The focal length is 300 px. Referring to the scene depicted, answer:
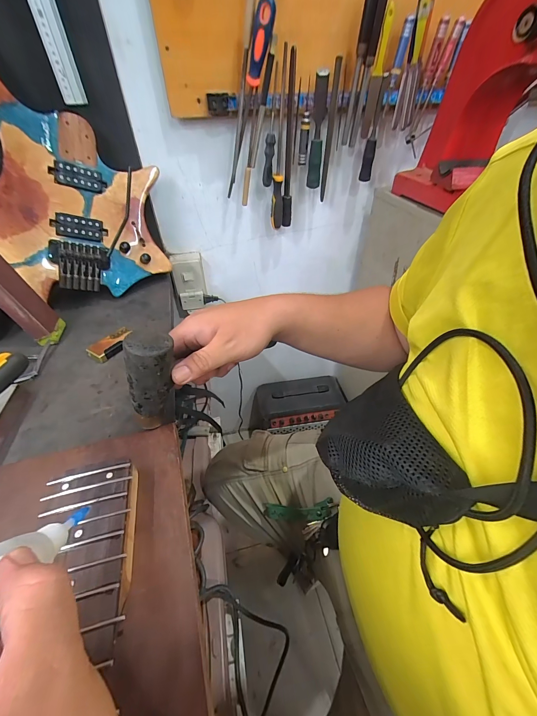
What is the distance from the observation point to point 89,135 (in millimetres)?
530

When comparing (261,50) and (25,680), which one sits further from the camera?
(261,50)

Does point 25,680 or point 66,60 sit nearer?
point 25,680

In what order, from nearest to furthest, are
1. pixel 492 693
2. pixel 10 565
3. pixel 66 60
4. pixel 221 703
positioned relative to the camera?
pixel 10 565 < pixel 492 693 < pixel 221 703 < pixel 66 60

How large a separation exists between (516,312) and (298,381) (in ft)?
2.934

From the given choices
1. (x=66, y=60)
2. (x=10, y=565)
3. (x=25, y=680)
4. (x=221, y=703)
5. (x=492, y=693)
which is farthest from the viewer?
(x=66, y=60)

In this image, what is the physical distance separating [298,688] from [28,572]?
0.910 m

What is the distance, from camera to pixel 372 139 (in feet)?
2.001

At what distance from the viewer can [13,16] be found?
0.443 m

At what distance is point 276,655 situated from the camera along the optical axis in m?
0.729

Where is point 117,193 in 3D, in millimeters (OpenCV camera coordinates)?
(-278, -301, 542)

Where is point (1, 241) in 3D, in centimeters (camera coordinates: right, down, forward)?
(-42.1, -18.4, 46.5)

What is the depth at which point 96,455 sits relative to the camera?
0.294m

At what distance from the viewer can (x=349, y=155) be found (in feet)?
2.127

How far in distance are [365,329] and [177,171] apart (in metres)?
0.534

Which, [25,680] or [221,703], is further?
[221,703]

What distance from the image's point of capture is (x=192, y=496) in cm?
62.9

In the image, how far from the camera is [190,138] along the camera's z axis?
0.587 metres

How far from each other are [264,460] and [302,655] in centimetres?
59.0

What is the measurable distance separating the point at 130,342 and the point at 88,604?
0.182 metres

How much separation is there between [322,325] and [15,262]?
502 millimetres

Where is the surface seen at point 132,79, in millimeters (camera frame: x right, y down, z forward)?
(-240, -492, 522)

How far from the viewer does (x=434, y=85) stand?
567 mm
